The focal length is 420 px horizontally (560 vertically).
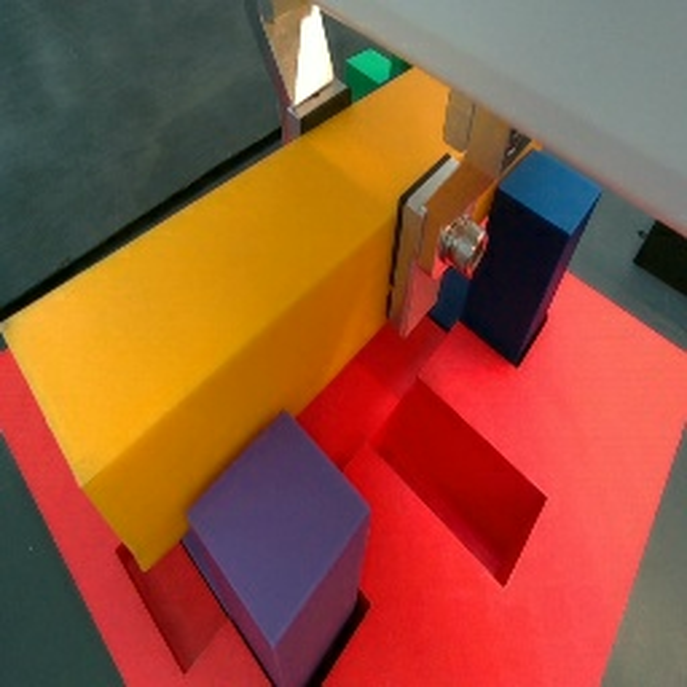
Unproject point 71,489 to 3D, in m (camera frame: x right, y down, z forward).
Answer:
(-0.097, 0.040, 0.153)

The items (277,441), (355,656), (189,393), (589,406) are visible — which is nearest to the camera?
(189,393)

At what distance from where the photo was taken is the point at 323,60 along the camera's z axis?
12.9 centimetres

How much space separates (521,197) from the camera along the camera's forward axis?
157mm

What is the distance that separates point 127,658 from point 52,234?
231 millimetres

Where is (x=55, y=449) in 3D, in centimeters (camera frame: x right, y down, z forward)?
(-10.8, 3.0, 16.1)

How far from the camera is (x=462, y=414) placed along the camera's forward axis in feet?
0.574

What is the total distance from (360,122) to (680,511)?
0.221m

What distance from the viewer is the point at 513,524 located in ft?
0.583

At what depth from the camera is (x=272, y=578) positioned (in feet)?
0.289

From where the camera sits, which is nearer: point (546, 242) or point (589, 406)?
point (546, 242)

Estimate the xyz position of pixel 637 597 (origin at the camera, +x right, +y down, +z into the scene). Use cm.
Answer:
(14.1, 8.8, 19.4)

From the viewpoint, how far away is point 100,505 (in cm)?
7.5

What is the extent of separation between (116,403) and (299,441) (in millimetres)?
42

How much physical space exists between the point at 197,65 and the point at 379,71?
5.73 inches

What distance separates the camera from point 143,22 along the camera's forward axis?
0.989 ft

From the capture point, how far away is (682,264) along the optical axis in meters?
0.285

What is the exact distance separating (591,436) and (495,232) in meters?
0.075

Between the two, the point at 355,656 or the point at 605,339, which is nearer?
the point at 355,656

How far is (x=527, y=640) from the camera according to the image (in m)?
0.134

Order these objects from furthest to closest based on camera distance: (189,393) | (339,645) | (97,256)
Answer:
(97,256) → (339,645) → (189,393)

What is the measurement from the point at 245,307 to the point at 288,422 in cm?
2.7

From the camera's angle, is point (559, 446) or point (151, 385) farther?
point (559, 446)
